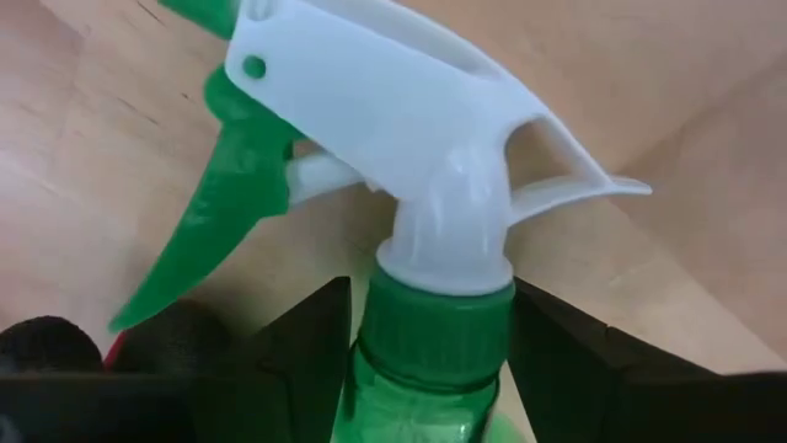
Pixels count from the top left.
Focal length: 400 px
Measure the gap from the fingertips to the spray bottle at [429, 357].
[1] 0.019 m
[2] 0.066 m
[3] 0.036 m
3

